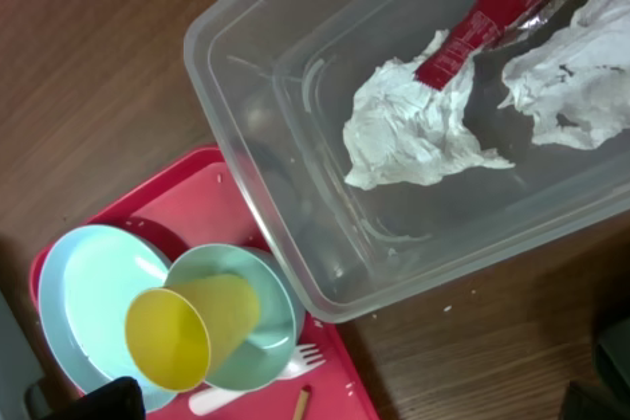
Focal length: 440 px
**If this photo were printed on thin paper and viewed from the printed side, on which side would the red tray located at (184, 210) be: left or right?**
left

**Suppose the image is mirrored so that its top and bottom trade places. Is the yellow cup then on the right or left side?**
left

